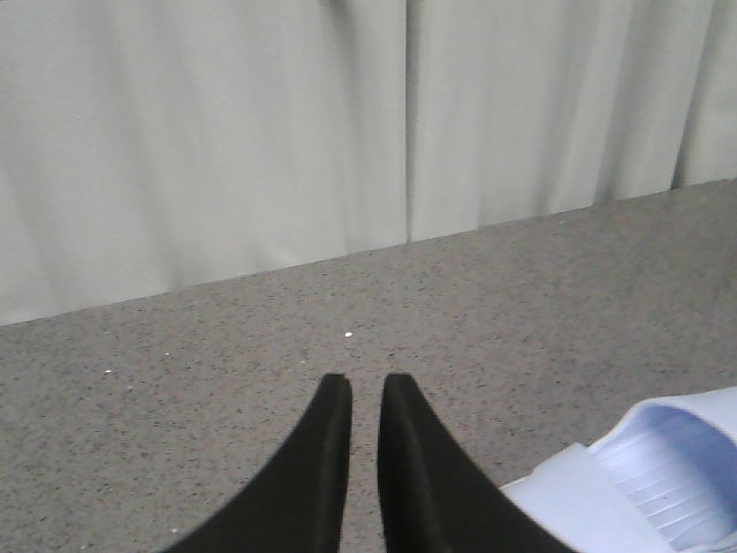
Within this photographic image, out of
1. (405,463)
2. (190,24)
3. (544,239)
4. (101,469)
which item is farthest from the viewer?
(544,239)

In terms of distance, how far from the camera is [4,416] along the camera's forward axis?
434 millimetres

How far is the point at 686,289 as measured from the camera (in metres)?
0.587

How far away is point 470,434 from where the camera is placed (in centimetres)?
42.8

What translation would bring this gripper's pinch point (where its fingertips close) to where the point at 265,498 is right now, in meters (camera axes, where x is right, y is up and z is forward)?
(-0.012, 0.003, -0.046)

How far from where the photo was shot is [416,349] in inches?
19.81

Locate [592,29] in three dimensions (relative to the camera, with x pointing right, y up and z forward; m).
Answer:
(0.231, 0.232, 0.593)

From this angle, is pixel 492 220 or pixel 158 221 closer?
pixel 158 221

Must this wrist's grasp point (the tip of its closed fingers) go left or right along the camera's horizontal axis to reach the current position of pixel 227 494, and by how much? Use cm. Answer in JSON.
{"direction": "left", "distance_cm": 9.5}

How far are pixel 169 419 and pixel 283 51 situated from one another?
12.30 inches

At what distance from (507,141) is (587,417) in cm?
31.7

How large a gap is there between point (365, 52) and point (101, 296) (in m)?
0.334

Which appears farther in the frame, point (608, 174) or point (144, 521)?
point (608, 174)

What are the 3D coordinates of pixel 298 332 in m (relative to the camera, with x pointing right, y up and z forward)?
(-0.064, -0.072, 0.518)

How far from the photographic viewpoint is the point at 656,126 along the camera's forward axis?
699mm

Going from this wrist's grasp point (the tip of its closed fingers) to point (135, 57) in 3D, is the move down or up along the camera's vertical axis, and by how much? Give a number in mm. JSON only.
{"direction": "up", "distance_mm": 188}

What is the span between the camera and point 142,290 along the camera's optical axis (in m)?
0.555

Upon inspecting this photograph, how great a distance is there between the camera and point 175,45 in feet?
1.498

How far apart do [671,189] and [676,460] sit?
518mm

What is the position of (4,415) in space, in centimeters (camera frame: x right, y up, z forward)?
(-27.7, -12.2, 43.5)

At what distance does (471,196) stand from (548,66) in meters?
0.157

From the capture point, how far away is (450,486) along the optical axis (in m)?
0.075

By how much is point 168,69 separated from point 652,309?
0.493 m

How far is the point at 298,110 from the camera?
1.695ft

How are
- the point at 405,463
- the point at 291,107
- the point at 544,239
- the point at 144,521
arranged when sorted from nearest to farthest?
1. the point at 405,463
2. the point at 144,521
3. the point at 291,107
4. the point at 544,239

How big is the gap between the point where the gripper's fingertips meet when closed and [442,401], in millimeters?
353

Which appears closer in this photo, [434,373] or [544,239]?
[434,373]
